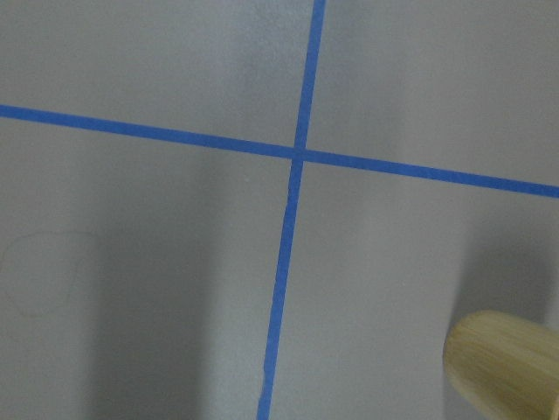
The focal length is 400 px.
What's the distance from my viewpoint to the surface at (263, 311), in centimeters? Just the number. 33.9
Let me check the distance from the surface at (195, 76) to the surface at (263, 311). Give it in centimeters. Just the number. 20.6
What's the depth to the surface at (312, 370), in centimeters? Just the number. 34.0
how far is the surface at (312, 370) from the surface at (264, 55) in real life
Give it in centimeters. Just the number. 27.0
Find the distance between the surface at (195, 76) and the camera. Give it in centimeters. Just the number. 34.1
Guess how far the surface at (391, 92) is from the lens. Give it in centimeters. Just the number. 35.0
